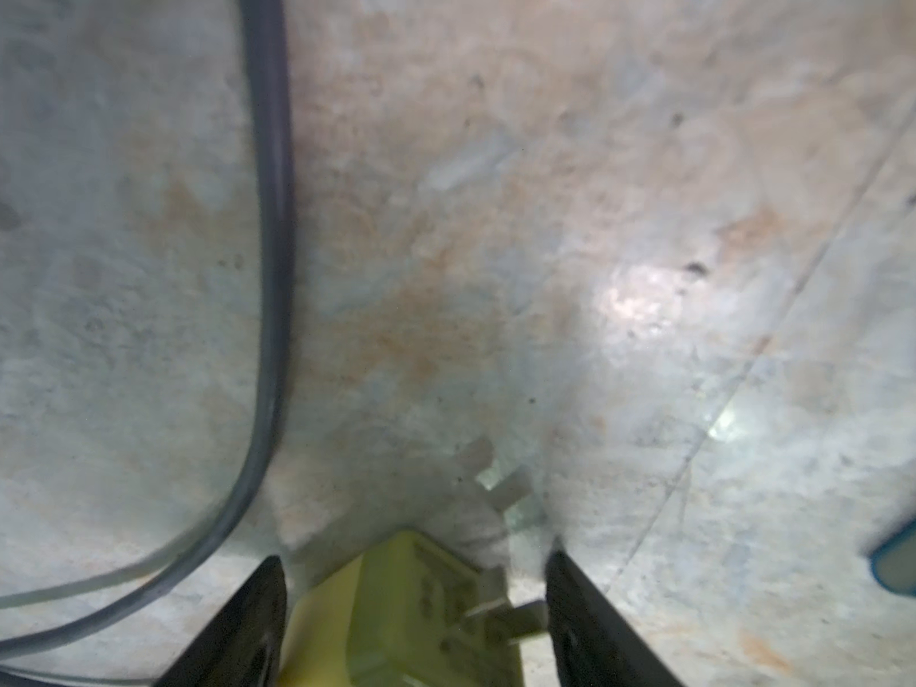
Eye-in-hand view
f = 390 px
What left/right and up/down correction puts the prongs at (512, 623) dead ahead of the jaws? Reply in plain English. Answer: Shift it 2.2 cm to the right and 0.6 cm down.
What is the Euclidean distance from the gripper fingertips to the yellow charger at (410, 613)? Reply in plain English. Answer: About 2.2 cm straight-line.
